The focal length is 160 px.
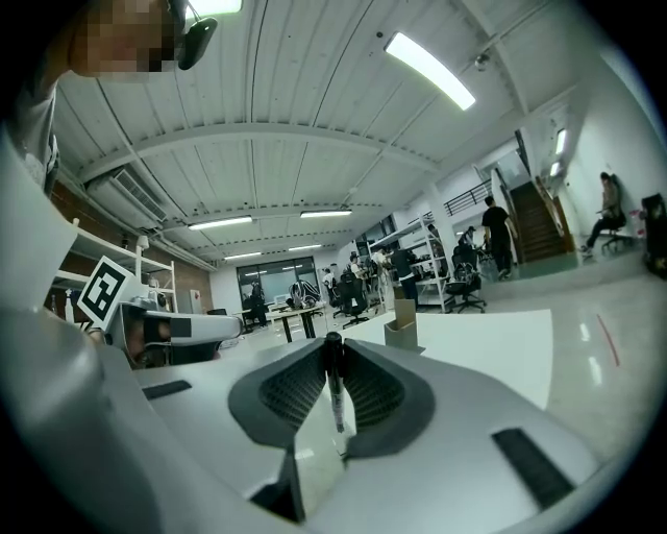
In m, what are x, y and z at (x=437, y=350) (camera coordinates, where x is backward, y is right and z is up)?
(-0.388, 0.309, -0.263)

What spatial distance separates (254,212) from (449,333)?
11.641 ft

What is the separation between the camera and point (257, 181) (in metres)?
2.31

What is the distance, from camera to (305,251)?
509.1cm

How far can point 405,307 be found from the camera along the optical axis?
16.94 inches

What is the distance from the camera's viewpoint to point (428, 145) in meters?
2.07

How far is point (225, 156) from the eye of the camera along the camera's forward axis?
5.322ft

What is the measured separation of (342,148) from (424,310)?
328.2cm

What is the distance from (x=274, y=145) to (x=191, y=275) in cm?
475.2

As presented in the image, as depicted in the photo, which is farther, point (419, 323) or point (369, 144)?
point (369, 144)

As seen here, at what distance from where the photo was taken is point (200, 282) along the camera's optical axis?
14.418 ft

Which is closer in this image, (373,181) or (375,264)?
(373,181)

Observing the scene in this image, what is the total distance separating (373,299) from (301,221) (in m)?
3.13

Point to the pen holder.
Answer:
(401,325)

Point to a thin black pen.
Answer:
(335,388)

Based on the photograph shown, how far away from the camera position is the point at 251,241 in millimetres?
4585

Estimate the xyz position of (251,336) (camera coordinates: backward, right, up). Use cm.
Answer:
(-398.2, -237.8, -208.9)

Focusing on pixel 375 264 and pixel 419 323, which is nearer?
pixel 419 323

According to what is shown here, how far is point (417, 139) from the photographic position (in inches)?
76.28
